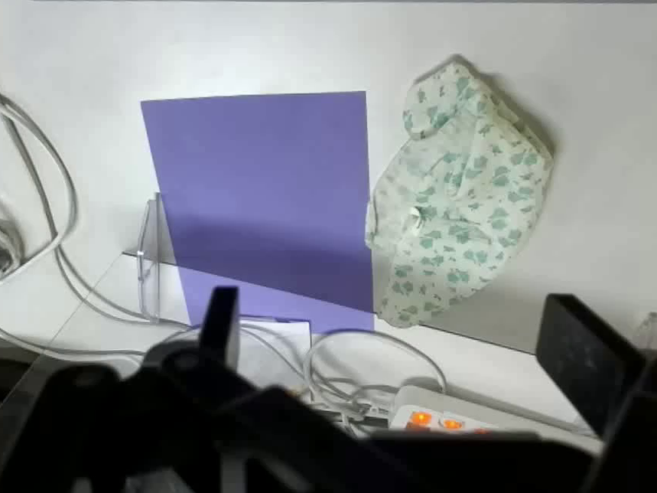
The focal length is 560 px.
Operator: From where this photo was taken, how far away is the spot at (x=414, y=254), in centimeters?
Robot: It's 67.1 cm away.
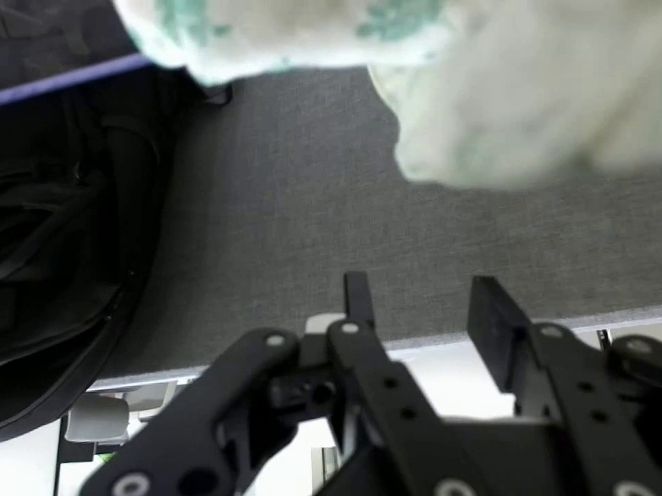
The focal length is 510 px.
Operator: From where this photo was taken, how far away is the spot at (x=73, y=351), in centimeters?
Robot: It's 46.2 cm away.
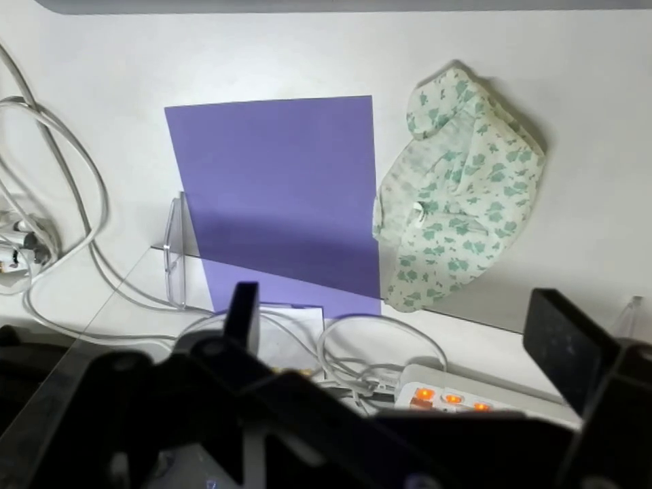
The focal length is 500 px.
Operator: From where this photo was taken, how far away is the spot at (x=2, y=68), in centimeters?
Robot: It's 61.2 cm away.
